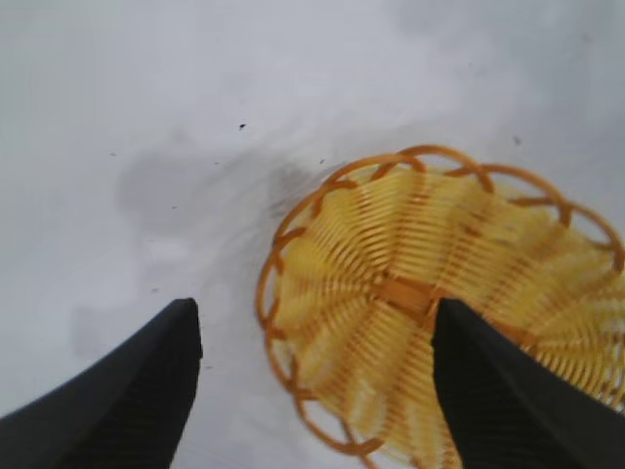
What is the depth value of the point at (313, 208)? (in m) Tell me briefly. It's about 0.188 m away.
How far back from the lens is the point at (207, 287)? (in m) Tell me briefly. 0.227 m from the camera.
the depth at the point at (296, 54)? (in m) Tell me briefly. I'd say 0.224 m.
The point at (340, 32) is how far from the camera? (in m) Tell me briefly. Roughly 0.224 m from the viewpoint.
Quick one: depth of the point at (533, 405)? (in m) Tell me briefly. Around 0.077 m.
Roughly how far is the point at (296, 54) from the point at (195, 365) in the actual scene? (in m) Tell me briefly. The distance is about 0.153 m.
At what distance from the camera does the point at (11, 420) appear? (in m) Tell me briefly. Depth: 0.071 m.
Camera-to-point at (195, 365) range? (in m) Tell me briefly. It's about 0.118 m away.
